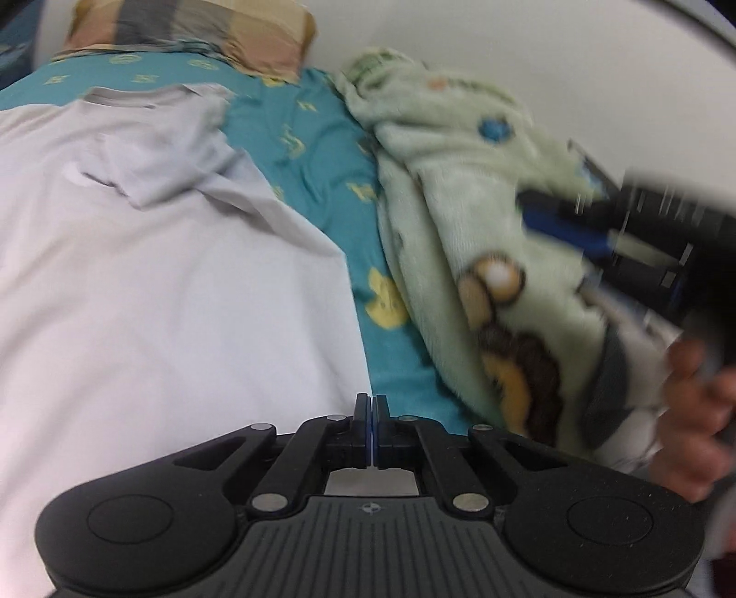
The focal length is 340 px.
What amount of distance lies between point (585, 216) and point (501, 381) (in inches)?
6.34

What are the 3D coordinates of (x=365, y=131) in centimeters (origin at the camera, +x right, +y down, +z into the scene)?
(-1.1, -38.9, 62.5)

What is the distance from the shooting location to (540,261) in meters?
0.265

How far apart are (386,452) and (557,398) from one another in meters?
0.211

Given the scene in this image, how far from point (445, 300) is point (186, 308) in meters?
0.222

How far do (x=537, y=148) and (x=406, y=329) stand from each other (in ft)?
0.997

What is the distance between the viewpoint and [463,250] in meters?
0.296

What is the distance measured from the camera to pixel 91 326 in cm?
14.7

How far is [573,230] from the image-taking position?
0.579 ft

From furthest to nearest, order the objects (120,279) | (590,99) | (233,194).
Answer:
(590,99) → (233,194) → (120,279)

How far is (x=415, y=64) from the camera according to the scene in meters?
0.541

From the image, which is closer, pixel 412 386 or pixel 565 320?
pixel 565 320

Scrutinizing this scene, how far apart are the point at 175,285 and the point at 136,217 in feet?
0.253

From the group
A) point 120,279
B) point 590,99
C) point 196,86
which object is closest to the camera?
point 120,279

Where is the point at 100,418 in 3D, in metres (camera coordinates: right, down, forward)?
(-0.132, 0.046, 0.124)

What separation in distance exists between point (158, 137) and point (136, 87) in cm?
30.1

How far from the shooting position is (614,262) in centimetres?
18.8

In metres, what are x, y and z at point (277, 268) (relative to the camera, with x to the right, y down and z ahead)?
(-0.074, -0.044, 0.264)

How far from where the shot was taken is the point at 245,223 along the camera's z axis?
27.9 centimetres

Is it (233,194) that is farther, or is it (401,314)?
(401,314)

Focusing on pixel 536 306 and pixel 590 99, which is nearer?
pixel 536 306

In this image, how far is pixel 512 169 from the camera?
33.6 centimetres

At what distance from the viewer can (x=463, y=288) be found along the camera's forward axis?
0.295 meters
